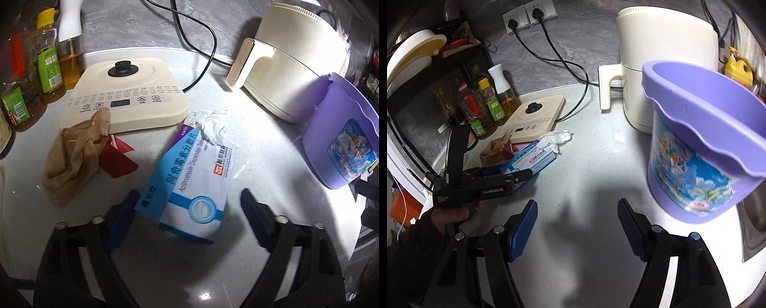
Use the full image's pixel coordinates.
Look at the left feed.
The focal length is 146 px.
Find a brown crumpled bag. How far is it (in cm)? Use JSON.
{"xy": [76, 156], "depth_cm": 9.8}
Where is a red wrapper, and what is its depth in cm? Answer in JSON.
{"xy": [117, 156], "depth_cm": 13.6}
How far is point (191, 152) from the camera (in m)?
0.14
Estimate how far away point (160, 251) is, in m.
0.10
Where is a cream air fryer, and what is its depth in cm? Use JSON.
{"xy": [291, 59], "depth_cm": 17.3}
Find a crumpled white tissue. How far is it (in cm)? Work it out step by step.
Pixel: (211, 123)
Opposite edges: (191, 126), (227, 128)
Size in pixels = sqrt((227 - 191)^2 + (128 - 126)^2) = 36 px
True size: about 3.9 cm
Distance from the camera = focal length * true size / size in pixels = 146 * 3.9 / 36 = 15.8 cm
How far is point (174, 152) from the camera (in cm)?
13.1
